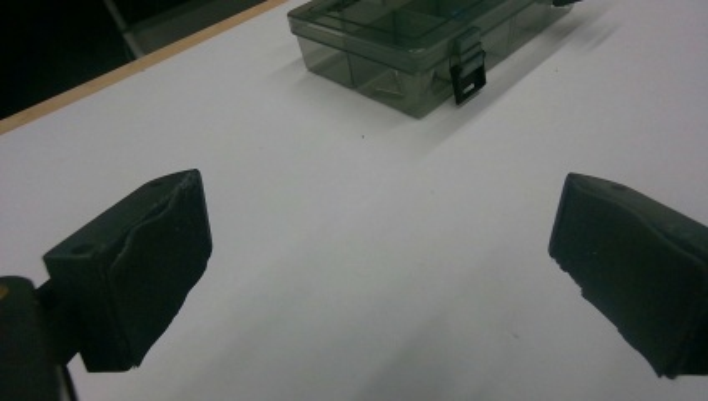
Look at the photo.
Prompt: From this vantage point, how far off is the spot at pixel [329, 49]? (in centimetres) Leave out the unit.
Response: 25.9

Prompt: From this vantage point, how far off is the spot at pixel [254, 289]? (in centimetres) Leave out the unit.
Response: 16.3

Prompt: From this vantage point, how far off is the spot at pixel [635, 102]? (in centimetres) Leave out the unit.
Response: 21.0

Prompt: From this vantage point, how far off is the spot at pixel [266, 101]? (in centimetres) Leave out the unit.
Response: 28.2

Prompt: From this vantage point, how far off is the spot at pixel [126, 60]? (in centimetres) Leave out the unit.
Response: 146.5

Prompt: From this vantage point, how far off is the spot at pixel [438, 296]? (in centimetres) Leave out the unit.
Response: 14.7

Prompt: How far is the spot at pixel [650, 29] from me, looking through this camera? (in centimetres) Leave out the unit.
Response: 26.3

